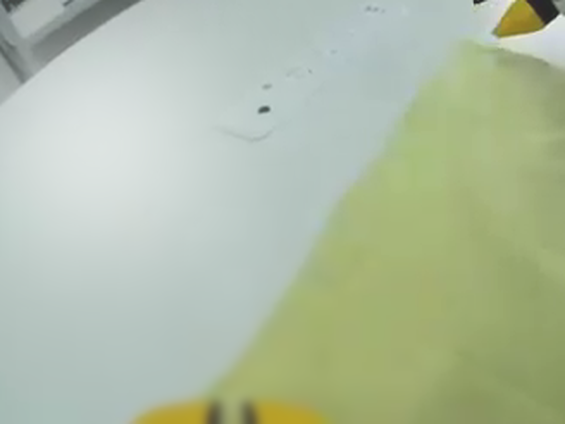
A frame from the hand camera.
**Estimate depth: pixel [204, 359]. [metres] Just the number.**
0.167

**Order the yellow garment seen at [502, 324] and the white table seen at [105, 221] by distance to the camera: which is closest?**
yellow garment

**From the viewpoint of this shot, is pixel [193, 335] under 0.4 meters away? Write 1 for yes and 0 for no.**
1

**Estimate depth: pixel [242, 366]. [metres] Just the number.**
0.159

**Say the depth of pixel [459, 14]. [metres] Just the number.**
0.350

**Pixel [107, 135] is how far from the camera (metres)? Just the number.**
0.323

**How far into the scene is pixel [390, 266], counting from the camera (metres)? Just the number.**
0.174

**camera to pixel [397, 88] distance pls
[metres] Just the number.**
0.273

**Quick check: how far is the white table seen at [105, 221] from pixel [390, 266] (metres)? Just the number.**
0.196

